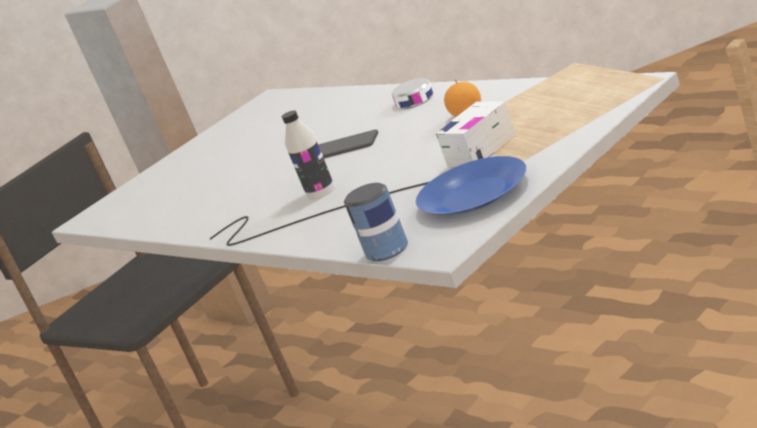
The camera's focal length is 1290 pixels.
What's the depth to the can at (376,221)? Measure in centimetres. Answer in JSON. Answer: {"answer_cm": 204}
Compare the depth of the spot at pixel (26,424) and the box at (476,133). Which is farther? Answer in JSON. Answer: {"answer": "spot at pixel (26,424)"}
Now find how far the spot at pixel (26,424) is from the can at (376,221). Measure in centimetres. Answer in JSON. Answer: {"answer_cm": 237}
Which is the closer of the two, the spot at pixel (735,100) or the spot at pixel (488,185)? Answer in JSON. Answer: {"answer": "spot at pixel (488,185)"}
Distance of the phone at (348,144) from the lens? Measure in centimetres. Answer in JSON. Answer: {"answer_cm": 261}
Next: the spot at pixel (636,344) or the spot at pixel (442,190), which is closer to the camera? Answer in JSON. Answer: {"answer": "spot at pixel (442,190)"}
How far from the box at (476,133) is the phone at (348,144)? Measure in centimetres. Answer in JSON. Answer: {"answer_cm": 40}
